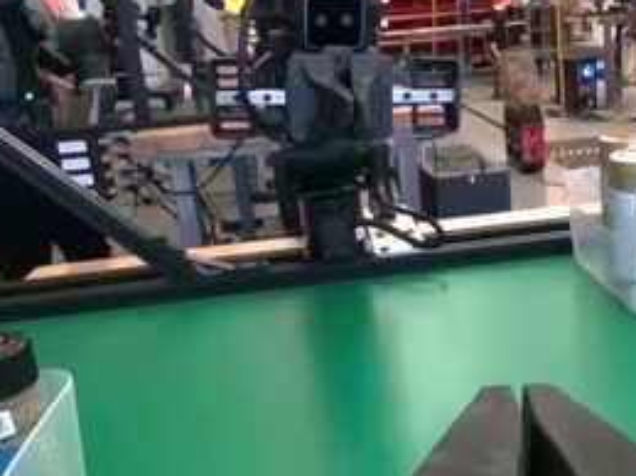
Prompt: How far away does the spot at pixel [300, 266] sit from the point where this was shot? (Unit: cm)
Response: about 78.2 centimeters

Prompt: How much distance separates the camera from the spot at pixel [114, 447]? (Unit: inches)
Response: about 19.1 inches

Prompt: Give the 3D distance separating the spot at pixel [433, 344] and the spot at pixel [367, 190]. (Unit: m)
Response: about 0.245 meters

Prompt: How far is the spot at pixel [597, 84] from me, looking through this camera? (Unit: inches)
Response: about 186.1 inches

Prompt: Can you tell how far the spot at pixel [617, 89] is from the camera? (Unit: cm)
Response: about 471.1 centimeters

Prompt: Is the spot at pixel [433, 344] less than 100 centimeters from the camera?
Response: yep

